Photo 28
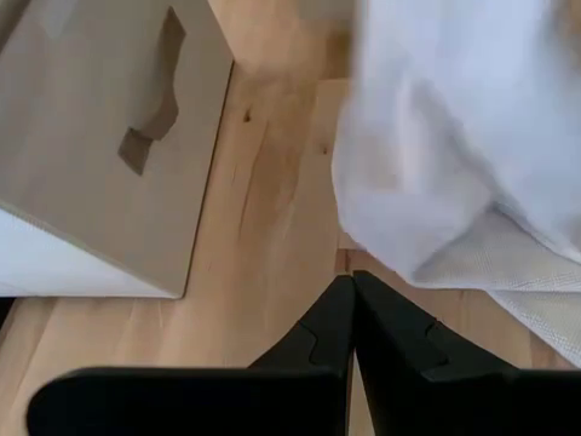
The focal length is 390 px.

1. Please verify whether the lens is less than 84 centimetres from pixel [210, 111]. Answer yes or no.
Yes.
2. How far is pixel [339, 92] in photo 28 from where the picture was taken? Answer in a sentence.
The image puts pixel [339, 92] in photo 28 at a depth of 38.1 centimetres.
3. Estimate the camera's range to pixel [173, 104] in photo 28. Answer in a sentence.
The range from the camera to pixel [173, 104] in photo 28 is 33.1 centimetres.
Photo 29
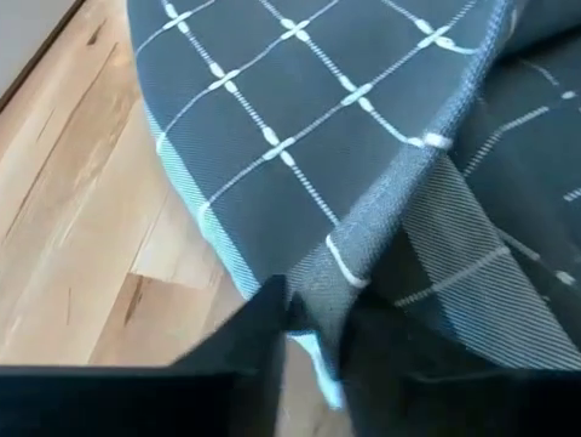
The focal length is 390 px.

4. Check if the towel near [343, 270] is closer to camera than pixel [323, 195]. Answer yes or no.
Yes.
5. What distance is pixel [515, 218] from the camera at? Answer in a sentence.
Looking through the camera, pixel [515, 218] is about 10.8 centimetres away.
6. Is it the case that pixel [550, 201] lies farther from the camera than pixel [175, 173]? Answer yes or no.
No.
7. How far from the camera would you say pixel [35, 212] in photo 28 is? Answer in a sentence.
The estimated depth of pixel [35, 212] in photo 28 from the camera is 20.7 centimetres.
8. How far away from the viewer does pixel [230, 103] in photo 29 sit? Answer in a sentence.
The distance from the camera to pixel [230, 103] in photo 29 is 14.5 centimetres.
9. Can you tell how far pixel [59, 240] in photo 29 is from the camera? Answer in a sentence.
From the lens, pixel [59, 240] in photo 29 is about 17.6 centimetres away.
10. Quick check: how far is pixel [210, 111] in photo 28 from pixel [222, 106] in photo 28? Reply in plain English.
Straight-line distance, pixel [210, 111] in photo 28 to pixel [222, 106] in photo 28: 3.0 centimetres.
